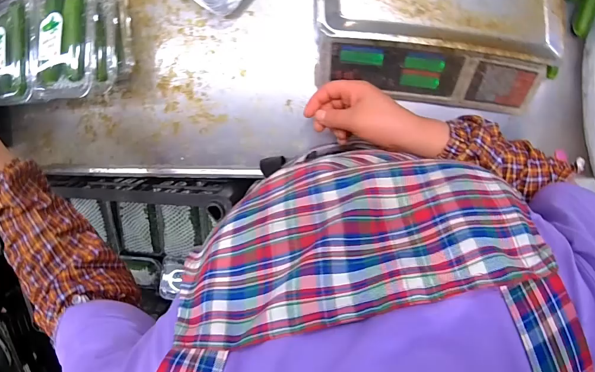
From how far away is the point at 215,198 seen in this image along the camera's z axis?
47.3 centimetres

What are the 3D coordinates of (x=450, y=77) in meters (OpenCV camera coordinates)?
(0.210, -0.140, 0.442)

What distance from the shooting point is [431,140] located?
0.359 m

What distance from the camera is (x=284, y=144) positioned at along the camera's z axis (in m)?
0.531

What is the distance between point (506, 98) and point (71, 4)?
0.617 meters

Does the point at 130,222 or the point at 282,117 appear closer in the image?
the point at 282,117

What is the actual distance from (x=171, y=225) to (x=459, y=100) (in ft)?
1.952

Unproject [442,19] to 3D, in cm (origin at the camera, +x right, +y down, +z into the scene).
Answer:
(18.0, -19.3, 37.9)

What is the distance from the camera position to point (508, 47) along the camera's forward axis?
1.214ft

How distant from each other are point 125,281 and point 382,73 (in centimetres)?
40.2

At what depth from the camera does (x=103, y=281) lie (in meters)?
0.326

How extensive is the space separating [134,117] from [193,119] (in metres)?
0.103

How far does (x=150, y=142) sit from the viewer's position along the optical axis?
0.548 m

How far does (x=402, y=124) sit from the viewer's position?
36.4cm

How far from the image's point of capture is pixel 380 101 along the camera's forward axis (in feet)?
1.212

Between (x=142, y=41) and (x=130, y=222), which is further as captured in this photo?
(x=130, y=222)

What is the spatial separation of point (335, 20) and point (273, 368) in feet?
1.154

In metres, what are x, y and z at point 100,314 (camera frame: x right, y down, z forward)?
(-0.169, 0.117, 0.273)

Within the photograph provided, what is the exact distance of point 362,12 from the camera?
1.244 ft

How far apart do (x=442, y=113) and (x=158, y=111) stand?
1.415 ft
